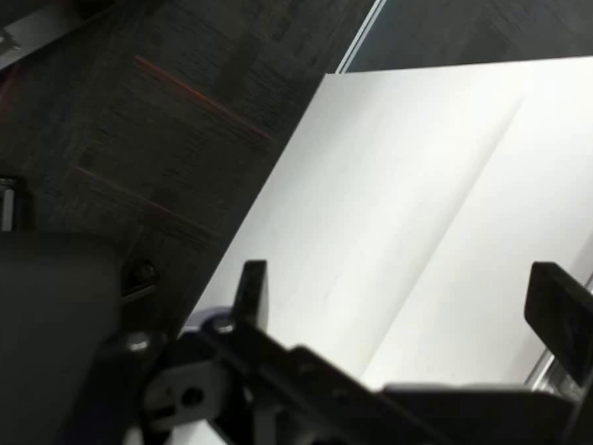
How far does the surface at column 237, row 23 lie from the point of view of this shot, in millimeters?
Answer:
From the viewpoint of this photo, the surface at column 237, row 23 is 1176 mm away.
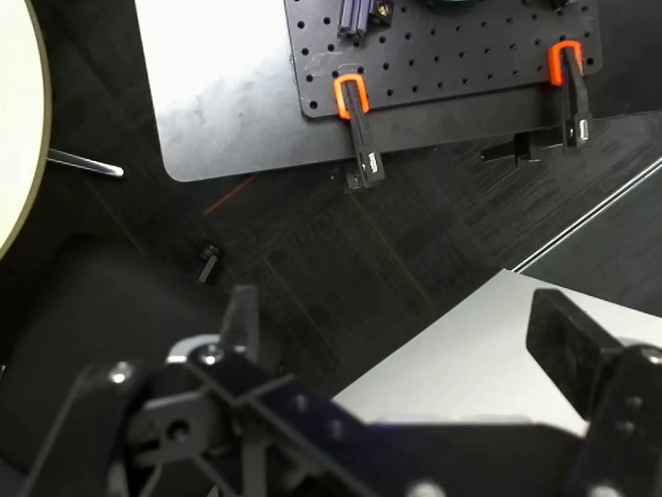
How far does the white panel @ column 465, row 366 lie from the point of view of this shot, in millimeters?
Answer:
From the viewpoint of this photo, the white panel @ column 465, row 366 is 1083 mm away.
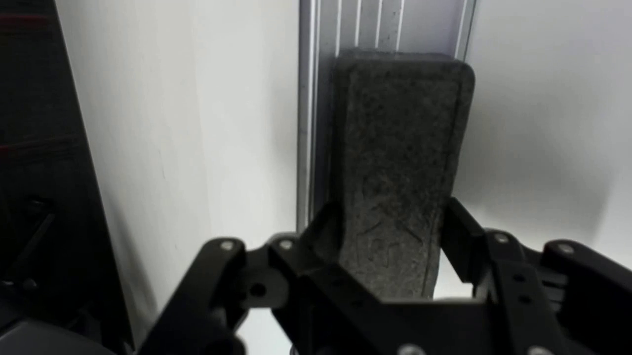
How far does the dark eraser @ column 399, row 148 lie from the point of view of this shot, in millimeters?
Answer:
From the viewpoint of this photo, the dark eraser @ column 399, row 148 is 141 mm away.
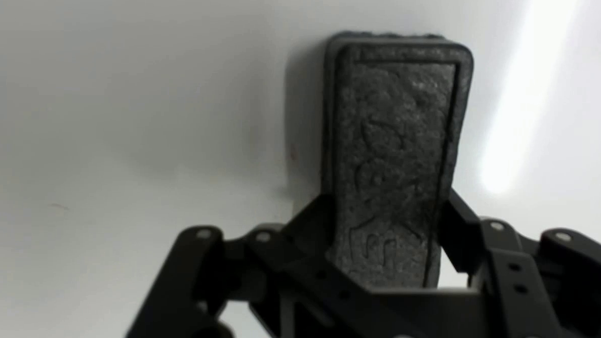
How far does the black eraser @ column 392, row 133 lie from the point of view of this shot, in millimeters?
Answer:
From the viewpoint of this photo, the black eraser @ column 392, row 133 is 137 mm away.
